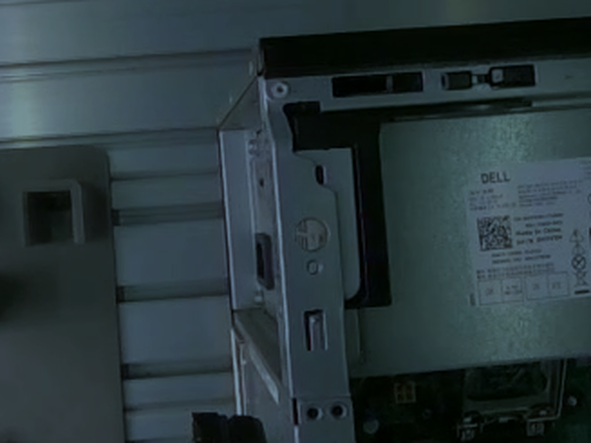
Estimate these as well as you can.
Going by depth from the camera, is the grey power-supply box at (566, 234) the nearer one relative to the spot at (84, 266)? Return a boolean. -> True
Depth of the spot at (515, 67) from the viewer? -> 21.9 centimeters
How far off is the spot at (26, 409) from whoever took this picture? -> 35.2 centimeters
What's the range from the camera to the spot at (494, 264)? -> 23.0 centimeters
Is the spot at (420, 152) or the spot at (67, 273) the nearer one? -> The spot at (420, 152)
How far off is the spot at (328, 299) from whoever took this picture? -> 20.6 centimeters
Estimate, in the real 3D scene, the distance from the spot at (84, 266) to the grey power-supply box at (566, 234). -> 22.7 centimeters
